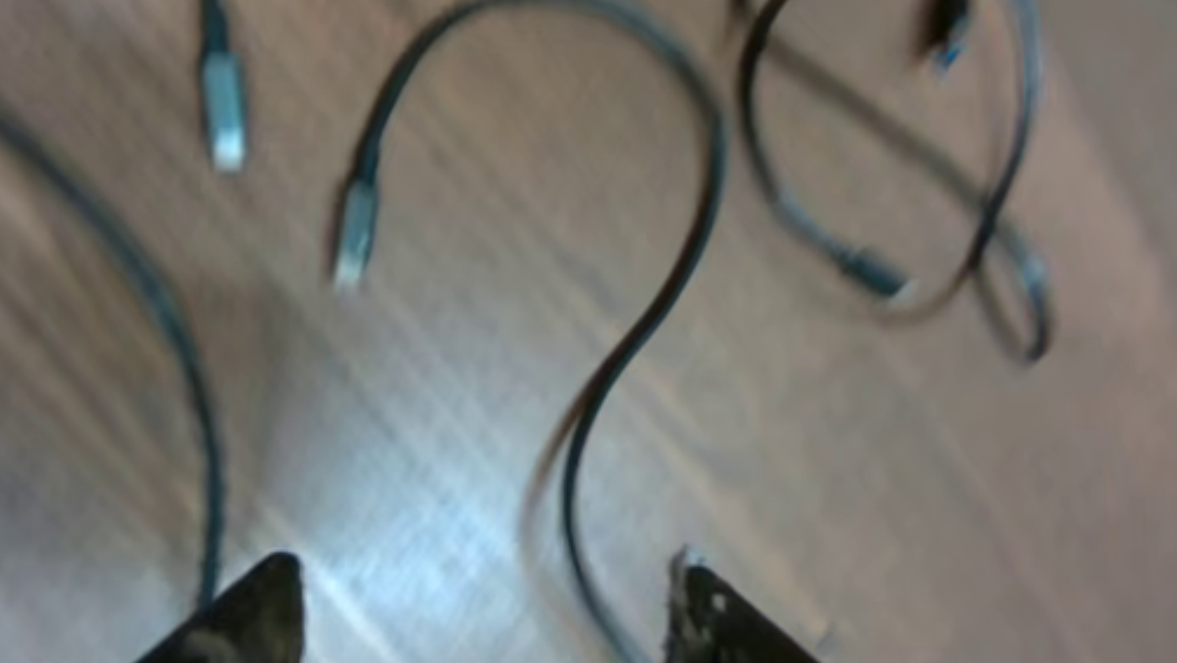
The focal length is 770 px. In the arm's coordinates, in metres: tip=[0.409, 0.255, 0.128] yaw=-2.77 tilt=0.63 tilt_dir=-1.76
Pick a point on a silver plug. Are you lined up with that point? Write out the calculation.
Silver plug: at (220, 64)
Spot straight below the gripper: (322, 473)
Gap right in the image ≈ -0.031 m
Gap up in the image ≈ 0.115 m
Image right, in the arm's axes = (cos(yaw), sin(yaw)) = (cos(-2.77), sin(-2.77)) = (-0.932, -0.363)
Image up, in the arm's axes = (-sin(yaw), cos(yaw)) = (0.363, -0.932)
Move = gap right × image right + gap up × image up = -0.031 × (-0.932, -0.363) + 0.115 × (0.363, -0.932) = (0.071, -0.096) m
New position = tip + move = (0.409, 0.255) + (0.071, -0.096) = (0.480, 0.159) m
Length of the move = √(0.071² + (-0.096)²) = 0.119 m
Lined up (within 0.02 m)? 0.119 ≥ 0.02, so no
